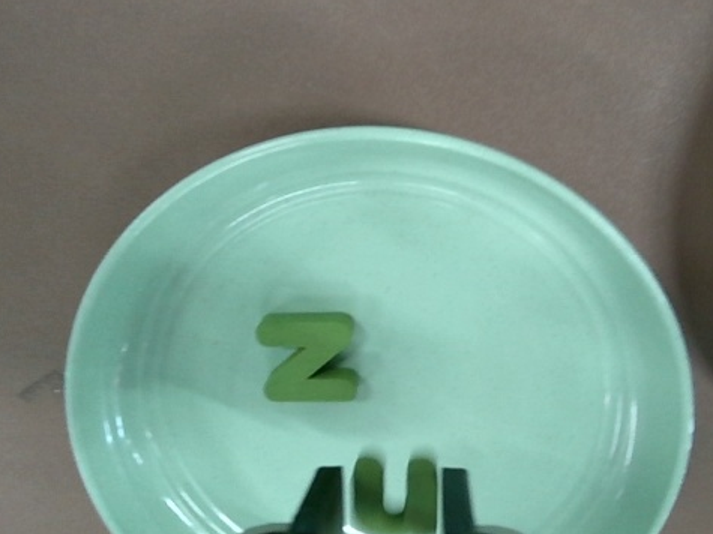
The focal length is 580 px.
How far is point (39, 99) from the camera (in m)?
0.177
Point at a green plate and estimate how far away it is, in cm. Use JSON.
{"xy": [517, 353], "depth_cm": 19.6}
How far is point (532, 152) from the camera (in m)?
0.179
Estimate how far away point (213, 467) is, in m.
0.214
